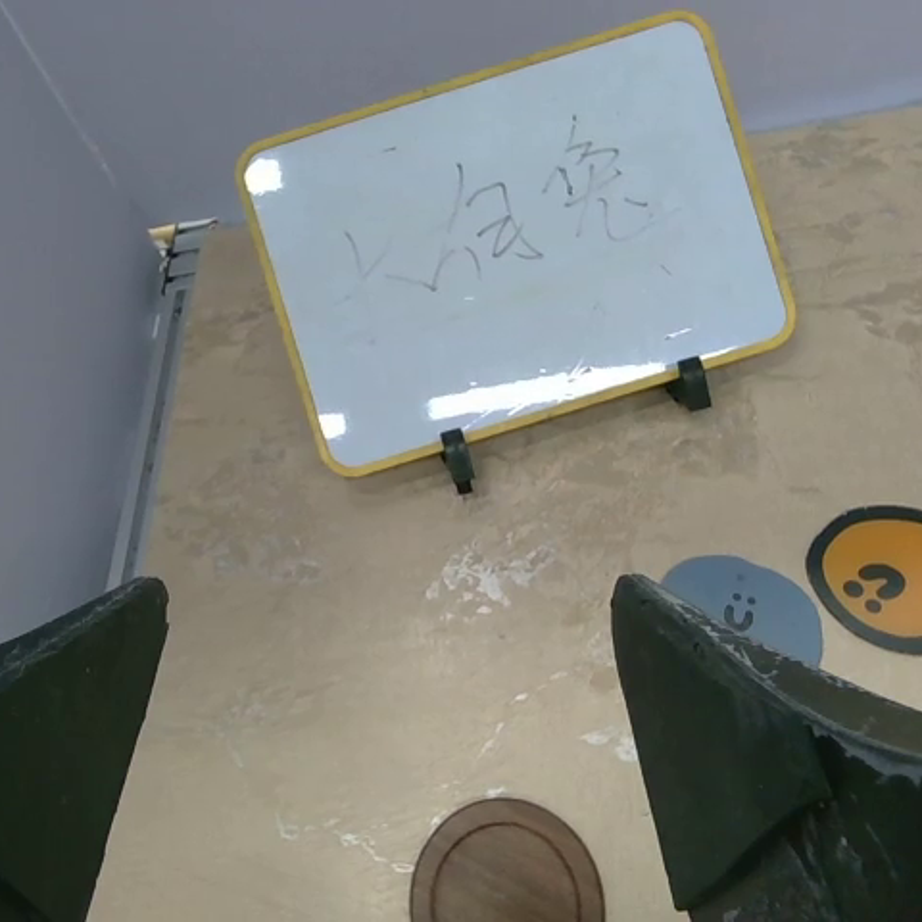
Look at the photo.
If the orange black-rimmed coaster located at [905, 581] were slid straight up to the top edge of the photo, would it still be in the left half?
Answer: no
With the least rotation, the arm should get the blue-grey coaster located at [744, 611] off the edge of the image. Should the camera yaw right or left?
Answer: left
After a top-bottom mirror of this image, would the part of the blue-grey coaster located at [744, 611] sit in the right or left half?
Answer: right
